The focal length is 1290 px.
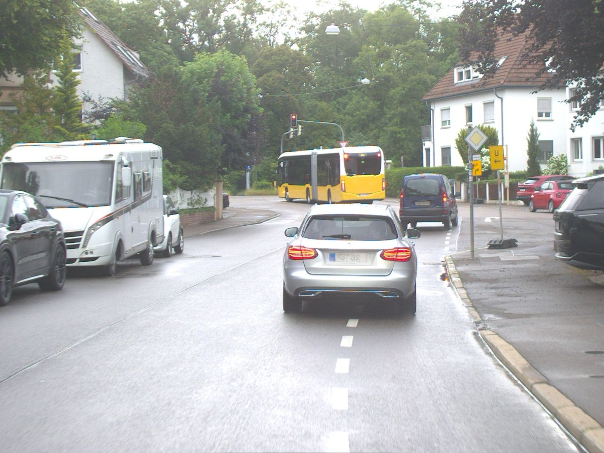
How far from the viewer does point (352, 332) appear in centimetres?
1564

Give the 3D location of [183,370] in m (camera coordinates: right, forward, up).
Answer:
(-1.09, 11.85, -1.31)

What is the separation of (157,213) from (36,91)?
914 inches

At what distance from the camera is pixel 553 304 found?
59.4 ft

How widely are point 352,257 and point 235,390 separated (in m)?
5.45

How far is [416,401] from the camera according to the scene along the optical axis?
10.0 metres

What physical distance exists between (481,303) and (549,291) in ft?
5.98

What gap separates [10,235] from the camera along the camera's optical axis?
1799 centimetres

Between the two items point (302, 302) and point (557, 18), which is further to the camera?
point (557, 18)

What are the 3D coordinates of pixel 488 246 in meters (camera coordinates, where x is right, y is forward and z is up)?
(4.90, 33.99, -0.53)

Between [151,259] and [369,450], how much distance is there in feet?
71.6

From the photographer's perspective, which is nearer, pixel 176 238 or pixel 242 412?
pixel 242 412

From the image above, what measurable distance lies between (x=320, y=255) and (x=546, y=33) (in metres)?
8.37

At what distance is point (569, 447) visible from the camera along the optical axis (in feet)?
26.7

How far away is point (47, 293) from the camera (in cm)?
2016

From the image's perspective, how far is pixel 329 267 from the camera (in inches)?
629

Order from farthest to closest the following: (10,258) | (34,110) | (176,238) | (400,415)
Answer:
(34,110) > (176,238) > (10,258) > (400,415)

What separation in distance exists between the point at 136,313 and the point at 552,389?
7.83 m

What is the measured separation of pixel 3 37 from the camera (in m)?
41.7

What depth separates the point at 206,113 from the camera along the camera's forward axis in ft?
174

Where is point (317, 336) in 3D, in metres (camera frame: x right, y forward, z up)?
(0.18, 15.54, -1.31)

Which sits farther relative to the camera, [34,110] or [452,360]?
[34,110]

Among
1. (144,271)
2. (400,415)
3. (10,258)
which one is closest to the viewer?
(400,415)
